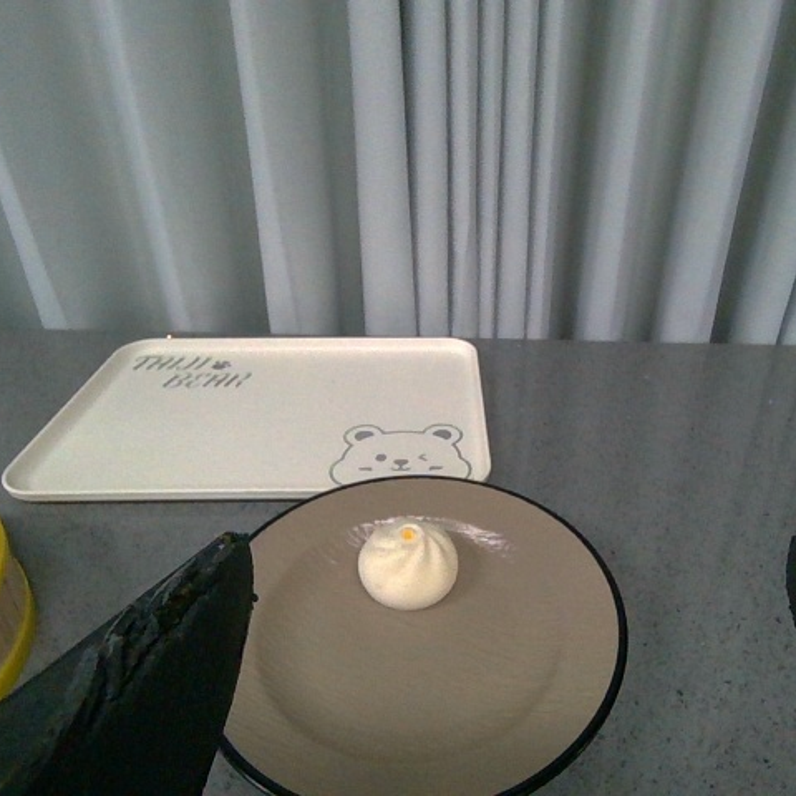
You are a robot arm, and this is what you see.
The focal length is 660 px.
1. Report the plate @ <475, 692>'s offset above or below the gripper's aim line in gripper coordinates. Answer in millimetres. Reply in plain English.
In the gripper frame, the vertical correction needed to align with the plate @ <475, 692> is 227 millimetres down.
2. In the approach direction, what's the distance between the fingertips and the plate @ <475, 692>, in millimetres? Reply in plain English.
The plate @ <475, 692> lies ahead of the gripper tips, along the gripper axis, by 143 millimetres.
